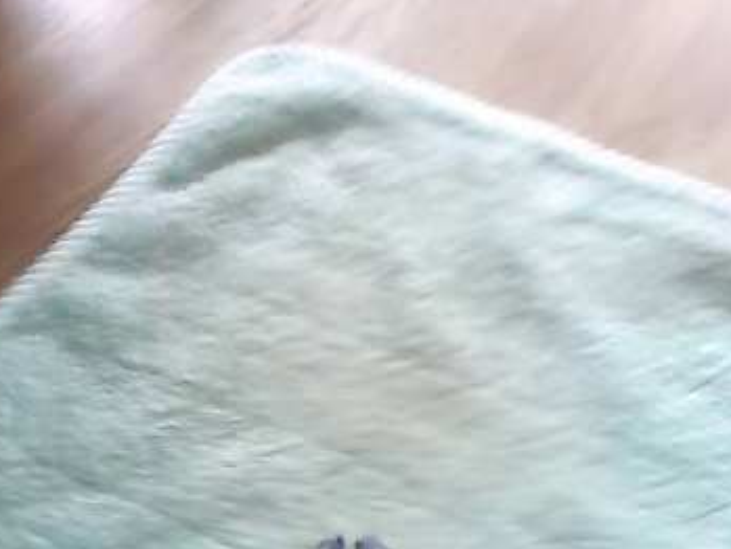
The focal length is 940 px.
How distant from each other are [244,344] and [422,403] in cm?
6.3

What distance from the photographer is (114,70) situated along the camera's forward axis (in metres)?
0.403

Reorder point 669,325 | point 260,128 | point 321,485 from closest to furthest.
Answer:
point 321,485, point 669,325, point 260,128

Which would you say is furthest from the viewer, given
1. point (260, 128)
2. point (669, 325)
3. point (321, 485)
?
point (260, 128)

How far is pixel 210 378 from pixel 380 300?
0.064 m

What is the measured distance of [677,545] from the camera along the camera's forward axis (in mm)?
275

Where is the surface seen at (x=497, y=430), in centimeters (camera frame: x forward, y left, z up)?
(29.5, -4.1, -4.9)

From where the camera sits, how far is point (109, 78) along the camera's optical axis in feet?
1.309

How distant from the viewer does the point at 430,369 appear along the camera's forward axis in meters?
0.308

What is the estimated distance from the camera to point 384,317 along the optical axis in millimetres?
321

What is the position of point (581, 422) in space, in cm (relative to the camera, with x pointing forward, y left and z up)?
(29.9, -6.8, -4.7)

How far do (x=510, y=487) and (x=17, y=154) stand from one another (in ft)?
0.746

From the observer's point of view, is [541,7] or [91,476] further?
[541,7]

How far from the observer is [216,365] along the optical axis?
12.20 inches

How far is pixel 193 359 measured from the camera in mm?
312

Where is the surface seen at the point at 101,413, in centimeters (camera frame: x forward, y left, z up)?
(29.9, 8.5, -4.5)

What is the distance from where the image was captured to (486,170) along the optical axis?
371mm

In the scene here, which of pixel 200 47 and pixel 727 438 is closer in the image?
pixel 727 438

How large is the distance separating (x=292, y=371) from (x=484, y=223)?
0.096m

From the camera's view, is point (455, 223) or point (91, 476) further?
point (455, 223)

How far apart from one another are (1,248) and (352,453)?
0.153 m

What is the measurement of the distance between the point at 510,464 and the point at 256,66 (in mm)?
209

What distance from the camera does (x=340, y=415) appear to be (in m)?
0.295
